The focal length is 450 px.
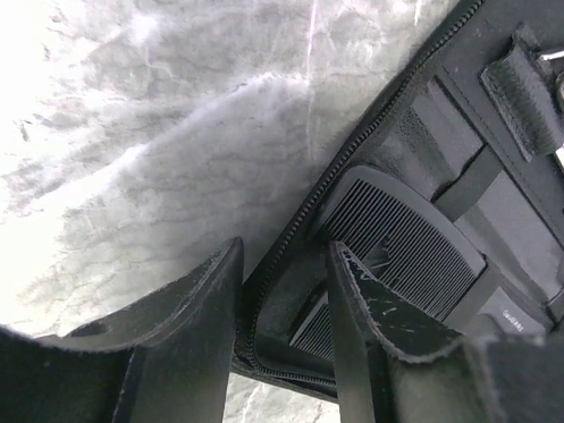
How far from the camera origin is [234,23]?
0.117 m

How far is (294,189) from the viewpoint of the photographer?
15.1 cm

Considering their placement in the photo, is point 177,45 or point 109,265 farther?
point 109,265

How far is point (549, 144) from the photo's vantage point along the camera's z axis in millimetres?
169

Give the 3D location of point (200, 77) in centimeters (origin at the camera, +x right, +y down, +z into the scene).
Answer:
(-2.2, -3.7, 12.1)

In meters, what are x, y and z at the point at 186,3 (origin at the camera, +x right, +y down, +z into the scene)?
(-0.024, -0.052, 0.110)

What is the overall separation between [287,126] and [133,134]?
4.6 centimetres

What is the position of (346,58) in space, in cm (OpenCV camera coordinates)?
(2.0, -4.7, 13.4)

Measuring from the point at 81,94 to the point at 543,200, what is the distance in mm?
191

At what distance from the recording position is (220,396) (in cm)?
11.8

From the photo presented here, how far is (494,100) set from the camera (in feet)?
0.511

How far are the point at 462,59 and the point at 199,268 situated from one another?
0.360 feet

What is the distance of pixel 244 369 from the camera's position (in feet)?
0.572

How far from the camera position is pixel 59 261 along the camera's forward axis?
132 mm

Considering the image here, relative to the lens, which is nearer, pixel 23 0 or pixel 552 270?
pixel 23 0

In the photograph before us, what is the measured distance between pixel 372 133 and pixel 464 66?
40mm

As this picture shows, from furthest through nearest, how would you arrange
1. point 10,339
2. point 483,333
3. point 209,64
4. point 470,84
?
point 483,333, point 470,84, point 209,64, point 10,339

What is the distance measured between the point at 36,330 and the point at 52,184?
0.166ft

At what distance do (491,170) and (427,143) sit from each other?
38mm

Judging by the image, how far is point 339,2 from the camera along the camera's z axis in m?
0.124

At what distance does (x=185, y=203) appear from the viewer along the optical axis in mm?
138

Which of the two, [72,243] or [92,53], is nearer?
[92,53]

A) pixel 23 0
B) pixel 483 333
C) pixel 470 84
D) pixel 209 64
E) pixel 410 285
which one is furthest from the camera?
pixel 483 333
